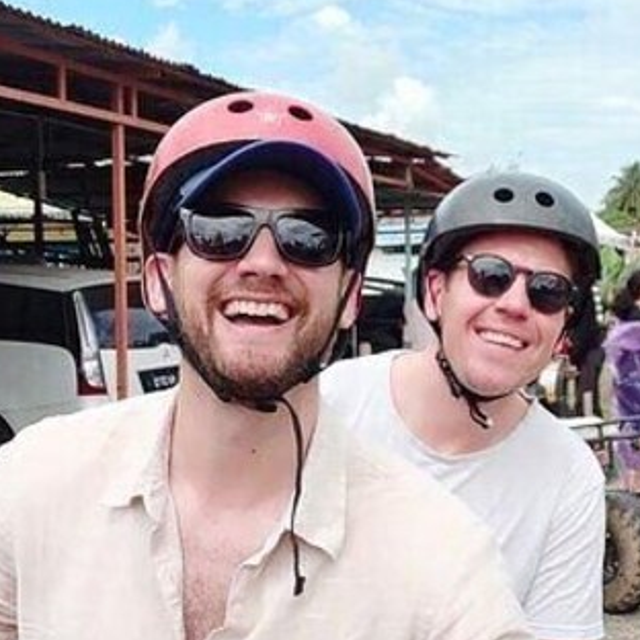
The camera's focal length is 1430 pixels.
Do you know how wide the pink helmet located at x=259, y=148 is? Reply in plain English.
Probably around 0.19 m.
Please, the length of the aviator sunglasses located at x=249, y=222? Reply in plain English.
Estimated 0.14 m.
